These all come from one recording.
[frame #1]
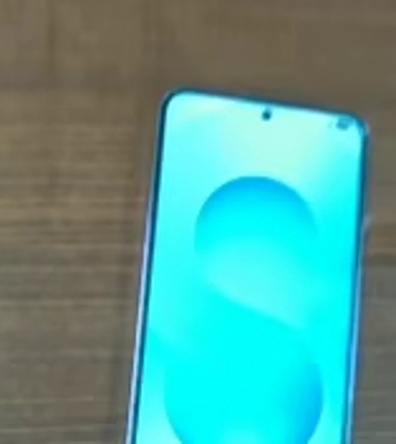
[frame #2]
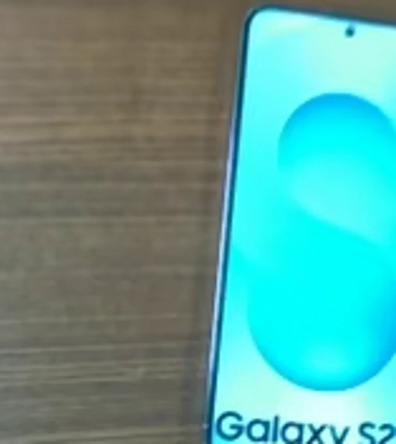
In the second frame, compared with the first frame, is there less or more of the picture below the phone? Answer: more
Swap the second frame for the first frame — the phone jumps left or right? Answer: left
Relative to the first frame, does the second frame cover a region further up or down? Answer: down
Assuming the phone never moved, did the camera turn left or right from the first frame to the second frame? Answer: left
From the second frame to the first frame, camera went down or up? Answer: up
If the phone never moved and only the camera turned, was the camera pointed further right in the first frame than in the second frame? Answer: yes
